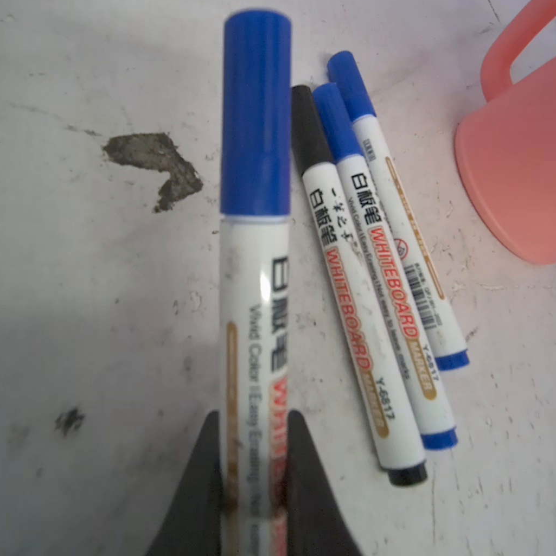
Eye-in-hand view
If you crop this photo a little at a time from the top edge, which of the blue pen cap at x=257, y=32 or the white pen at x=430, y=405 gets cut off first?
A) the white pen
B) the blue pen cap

B)

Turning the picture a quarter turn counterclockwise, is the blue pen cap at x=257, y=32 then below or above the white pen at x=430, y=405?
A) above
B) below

B)

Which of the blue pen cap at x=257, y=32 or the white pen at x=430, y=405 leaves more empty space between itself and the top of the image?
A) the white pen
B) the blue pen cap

A)

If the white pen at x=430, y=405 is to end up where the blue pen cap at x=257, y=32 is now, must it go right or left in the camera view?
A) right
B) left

B)

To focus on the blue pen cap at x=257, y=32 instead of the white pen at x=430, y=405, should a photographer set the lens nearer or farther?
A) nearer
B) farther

A)

